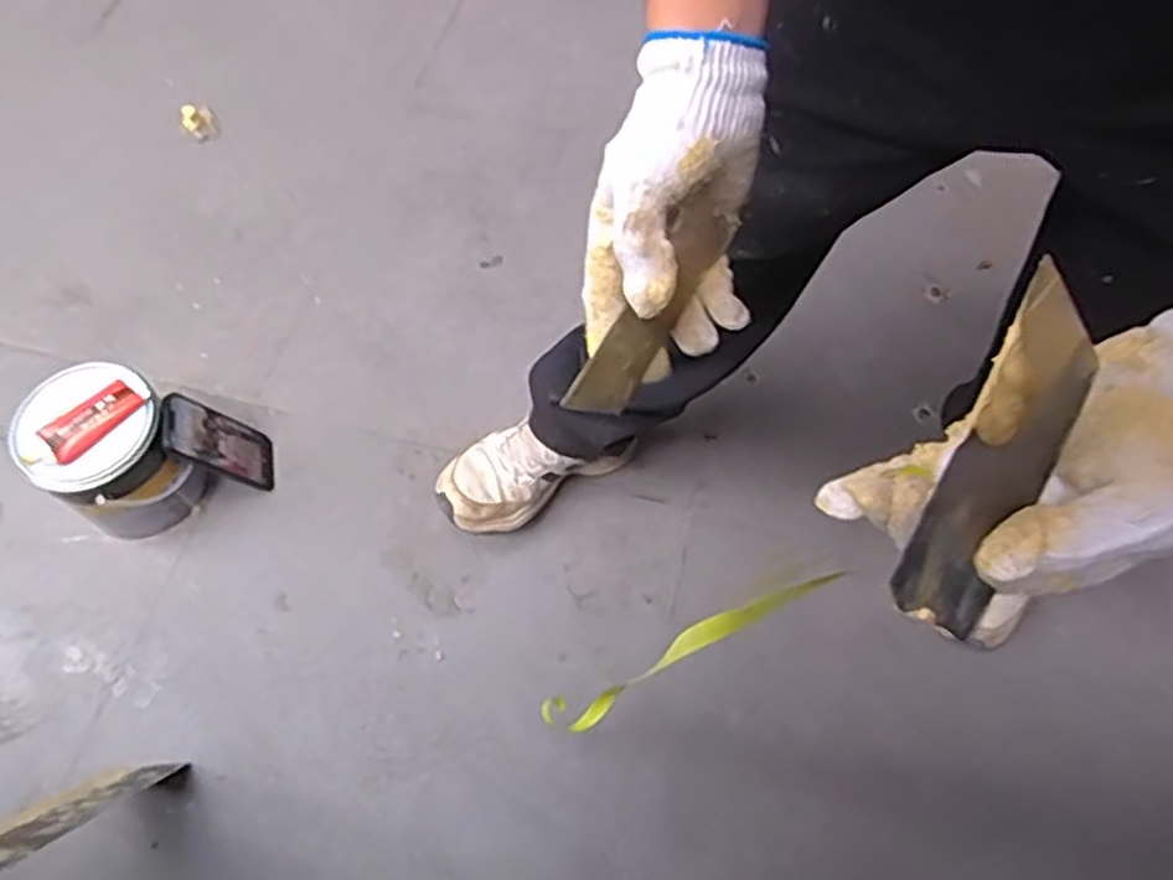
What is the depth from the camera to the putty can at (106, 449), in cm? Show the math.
Edge pixels: (51, 375), (156, 535)
Actual size across the line of sight ≈ 22.8 cm
Size in the image = √((156 - 51)² + (535 - 375)²) = 191 px
Focal length ≈ 850 px
Distance = focal length · actual size / size in the image = 850 · 22.8 / 191 = 101.5 cm
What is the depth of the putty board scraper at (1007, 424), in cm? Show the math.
Edge pixels: (1063, 280), (905, 614)
Actual size across the line of sight ≈ 13.5 cm
Size in the image = √((1063 - 905)² + (614 - 280)²) = 369 px
Distance = focal length · actual size / size in the image = 850 · 13.5 / 369 = 31.1 cm
